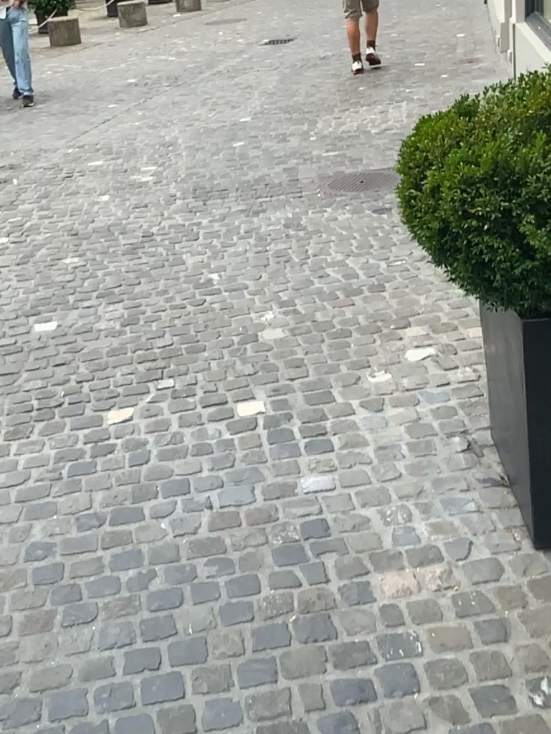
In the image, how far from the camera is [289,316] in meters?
4.39

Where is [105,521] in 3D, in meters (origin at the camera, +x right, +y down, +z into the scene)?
(-0.49, 0.44, 3.06)

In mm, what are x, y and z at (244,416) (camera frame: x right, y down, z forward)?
(-104, 165, 3605)

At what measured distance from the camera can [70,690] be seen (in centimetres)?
239

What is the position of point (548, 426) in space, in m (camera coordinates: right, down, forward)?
(0.63, 0.13, 2.53)

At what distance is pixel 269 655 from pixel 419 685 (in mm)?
343

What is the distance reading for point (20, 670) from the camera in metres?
2.47

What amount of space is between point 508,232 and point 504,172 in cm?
13

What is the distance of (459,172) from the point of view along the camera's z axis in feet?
7.84

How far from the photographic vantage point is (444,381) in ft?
12.1

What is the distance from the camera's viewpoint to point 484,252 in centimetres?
241

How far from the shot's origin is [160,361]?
4.12m

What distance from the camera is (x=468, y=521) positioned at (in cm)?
287

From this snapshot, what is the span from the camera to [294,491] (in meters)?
3.12
